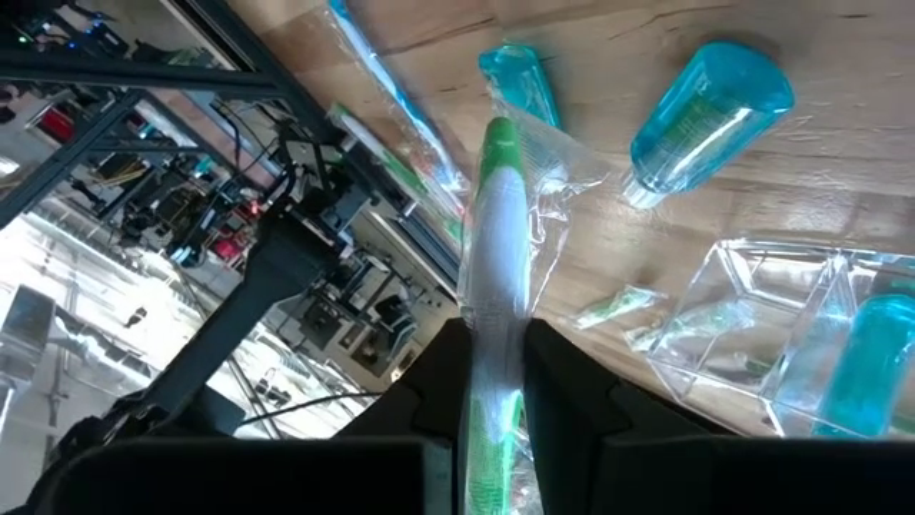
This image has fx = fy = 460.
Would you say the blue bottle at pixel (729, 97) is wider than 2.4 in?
No

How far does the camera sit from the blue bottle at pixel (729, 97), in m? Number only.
0.154

